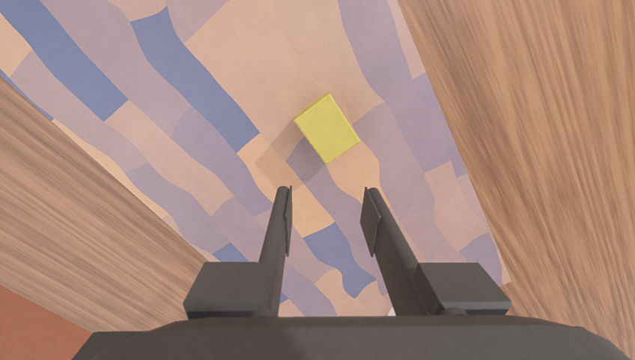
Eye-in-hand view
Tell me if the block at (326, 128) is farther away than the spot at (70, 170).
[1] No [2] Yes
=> [1] No
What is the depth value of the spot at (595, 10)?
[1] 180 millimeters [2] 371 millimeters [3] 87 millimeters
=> [1] 180 millimeters
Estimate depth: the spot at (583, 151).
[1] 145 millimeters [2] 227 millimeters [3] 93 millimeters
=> [2] 227 millimeters
